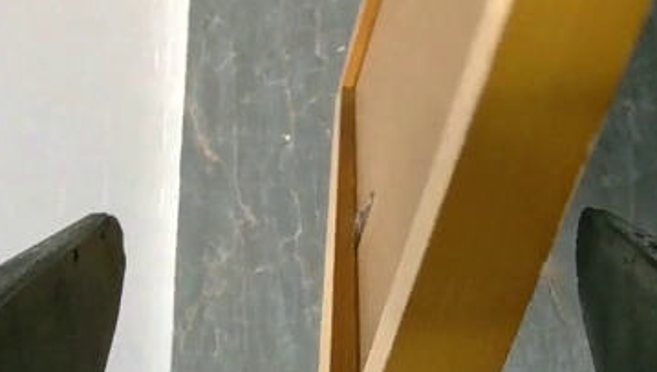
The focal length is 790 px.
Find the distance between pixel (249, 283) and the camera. About 0.575 m.
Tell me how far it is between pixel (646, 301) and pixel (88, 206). About 0.585 m.
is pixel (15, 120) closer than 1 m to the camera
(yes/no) Yes.
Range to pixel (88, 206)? About 0.647 m.
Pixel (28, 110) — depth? About 0.609 m.
